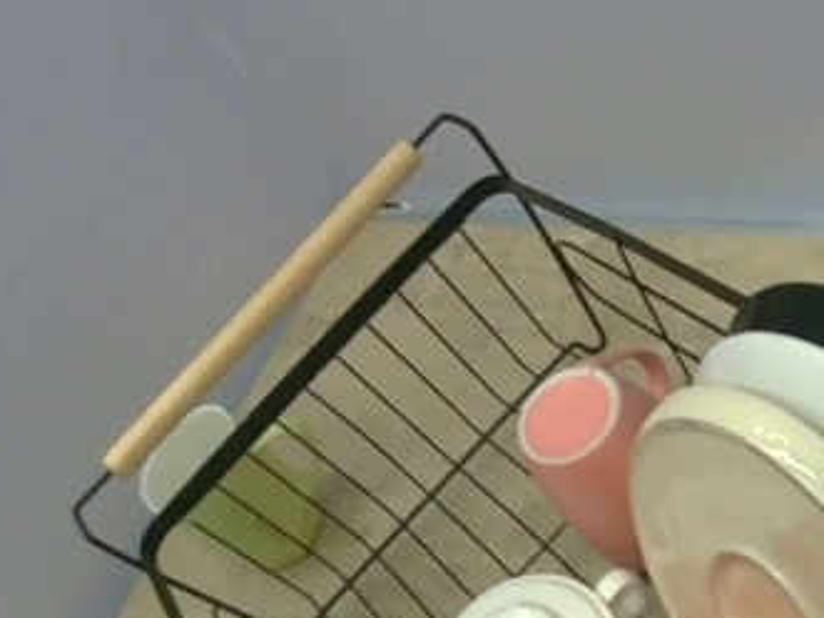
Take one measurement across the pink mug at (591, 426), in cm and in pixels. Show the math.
True size ≈ 9.2 cm
Endpoints: (574, 530), (604, 353)
Apparent size = √((604 − 574)² + (530 − 353)²) = 180 px
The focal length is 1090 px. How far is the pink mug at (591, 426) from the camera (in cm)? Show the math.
Depth = focal length × true size / apparent size = 1090 × 9.2 / 180 = 55.7 cm
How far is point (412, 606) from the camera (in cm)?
70.1
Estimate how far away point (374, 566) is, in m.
0.737
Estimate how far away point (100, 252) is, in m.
0.823
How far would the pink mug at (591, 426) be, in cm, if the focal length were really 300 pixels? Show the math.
Depth = focal length × true size / apparent size = 300 × 9.2 / 180 = 15.3 cm
